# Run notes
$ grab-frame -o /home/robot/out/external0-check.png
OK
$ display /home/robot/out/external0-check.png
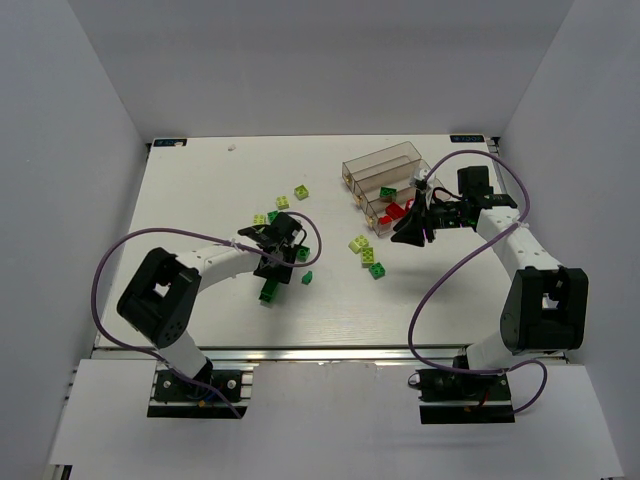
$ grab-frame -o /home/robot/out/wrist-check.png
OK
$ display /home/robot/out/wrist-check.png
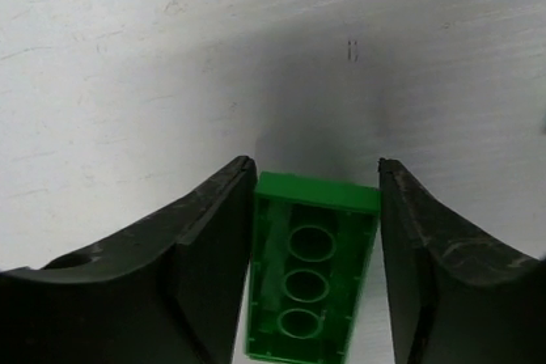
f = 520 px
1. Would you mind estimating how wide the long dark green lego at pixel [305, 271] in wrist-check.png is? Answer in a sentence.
The span of the long dark green lego at pixel [305, 271] in wrist-check.png from edge to edge is 31 millimeters.
